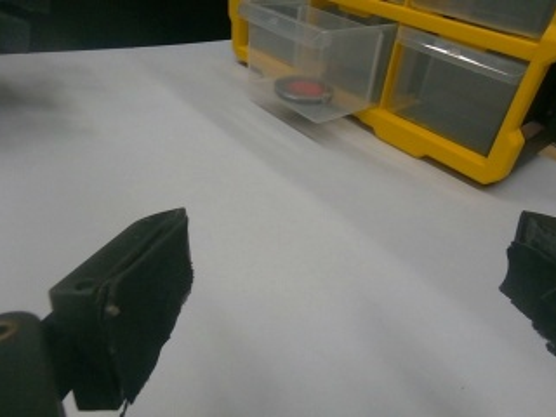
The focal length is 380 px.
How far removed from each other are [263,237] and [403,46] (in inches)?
8.76

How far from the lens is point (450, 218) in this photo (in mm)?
281

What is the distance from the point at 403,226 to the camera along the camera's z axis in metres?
0.268

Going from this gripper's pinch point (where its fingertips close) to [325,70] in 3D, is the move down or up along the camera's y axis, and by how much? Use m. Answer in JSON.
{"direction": "up", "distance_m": 0.120}

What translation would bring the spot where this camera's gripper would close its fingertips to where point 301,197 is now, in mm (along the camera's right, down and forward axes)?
(0, -15, 178)

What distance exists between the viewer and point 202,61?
20.82 inches

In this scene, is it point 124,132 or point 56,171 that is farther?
point 124,132

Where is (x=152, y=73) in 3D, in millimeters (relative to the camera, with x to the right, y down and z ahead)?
(-153, -165, 474)

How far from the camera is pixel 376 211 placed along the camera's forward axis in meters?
0.282

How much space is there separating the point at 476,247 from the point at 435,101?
14.5 cm

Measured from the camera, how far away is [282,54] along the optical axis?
0.343 metres

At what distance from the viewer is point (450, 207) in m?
0.293

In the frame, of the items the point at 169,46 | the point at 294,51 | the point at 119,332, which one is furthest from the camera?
the point at 169,46

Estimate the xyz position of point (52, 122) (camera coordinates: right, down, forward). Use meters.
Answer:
(-0.202, -0.078, 0.357)

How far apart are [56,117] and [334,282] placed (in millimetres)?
304

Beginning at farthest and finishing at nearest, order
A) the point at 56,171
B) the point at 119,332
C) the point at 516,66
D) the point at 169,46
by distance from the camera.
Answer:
the point at 169,46 > the point at 56,171 > the point at 516,66 > the point at 119,332

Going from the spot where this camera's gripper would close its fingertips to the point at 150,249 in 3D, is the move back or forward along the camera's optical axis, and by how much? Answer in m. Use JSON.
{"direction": "back", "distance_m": 0.034}

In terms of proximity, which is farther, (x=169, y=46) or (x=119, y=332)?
(x=169, y=46)

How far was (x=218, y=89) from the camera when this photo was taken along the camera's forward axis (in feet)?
1.486

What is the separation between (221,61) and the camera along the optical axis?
0.536m

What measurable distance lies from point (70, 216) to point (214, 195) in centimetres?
9.3

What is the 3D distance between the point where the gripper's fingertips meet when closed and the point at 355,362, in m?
0.100

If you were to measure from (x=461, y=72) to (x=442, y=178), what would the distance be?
9.0cm

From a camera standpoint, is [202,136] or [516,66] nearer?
[516,66]

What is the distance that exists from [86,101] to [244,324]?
1.030 ft

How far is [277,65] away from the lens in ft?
1.170

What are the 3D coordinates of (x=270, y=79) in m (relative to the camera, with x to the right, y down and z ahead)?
(-0.007, -0.128, 0.375)
